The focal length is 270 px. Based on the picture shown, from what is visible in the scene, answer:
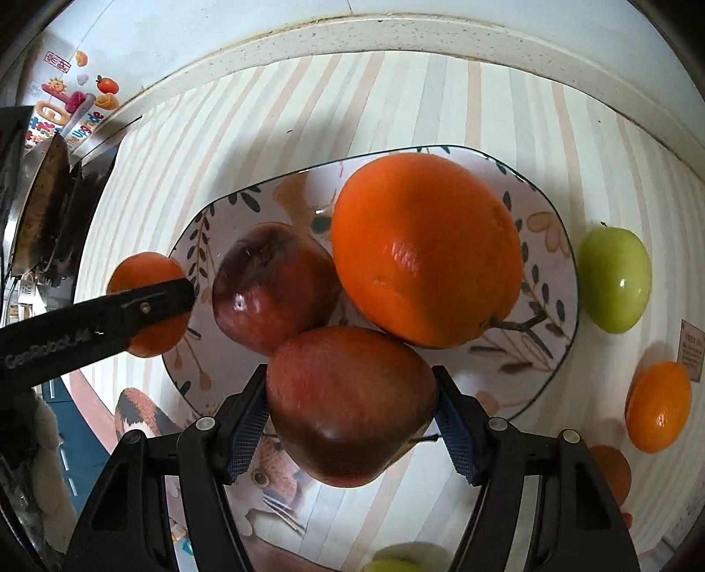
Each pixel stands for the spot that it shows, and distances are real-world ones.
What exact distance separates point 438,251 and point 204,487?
0.292 ft

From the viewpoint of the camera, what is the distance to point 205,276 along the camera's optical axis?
18.6 cm

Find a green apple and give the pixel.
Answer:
(614, 279)

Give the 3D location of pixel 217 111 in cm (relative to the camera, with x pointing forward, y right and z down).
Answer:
(23.3, -15.4, -21.7)

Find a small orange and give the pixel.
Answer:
(658, 406)

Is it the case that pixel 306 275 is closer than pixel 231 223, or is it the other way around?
pixel 306 275

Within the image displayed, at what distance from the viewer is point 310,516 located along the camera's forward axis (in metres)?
0.153

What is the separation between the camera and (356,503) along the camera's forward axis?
0.148m

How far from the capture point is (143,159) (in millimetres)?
266

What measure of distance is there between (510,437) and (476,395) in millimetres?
69

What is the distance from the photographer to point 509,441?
0.060 m

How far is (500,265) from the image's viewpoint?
0.260 feet

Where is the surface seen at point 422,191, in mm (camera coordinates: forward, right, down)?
(80, 23, -34)

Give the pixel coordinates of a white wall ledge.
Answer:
(396, 34)

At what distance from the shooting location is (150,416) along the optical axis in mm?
204

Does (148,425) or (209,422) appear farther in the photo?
(148,425)

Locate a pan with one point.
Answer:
(44, 206)

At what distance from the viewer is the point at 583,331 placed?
126mm

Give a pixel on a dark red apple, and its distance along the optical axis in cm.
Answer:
[273, 290], 10.4 cm

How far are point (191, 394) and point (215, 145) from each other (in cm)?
23.2

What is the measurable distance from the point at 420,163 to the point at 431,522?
207 millimetres
